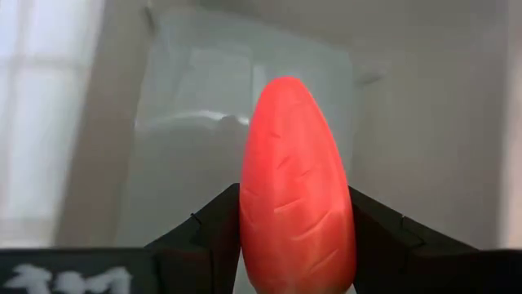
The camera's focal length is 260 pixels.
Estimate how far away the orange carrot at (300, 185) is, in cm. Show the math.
Real span ≈ 3.6 cm
Opposite edges: (240, 185), (347, 185)
Span in the image = 347 − 240 = 107 px
Distance from the camera = focal length × real span / span in the image = 260 × 3.6 / 107 = 8.7 cm
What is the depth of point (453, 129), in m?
0.193
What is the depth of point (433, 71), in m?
0.187
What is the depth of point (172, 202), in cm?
13.4
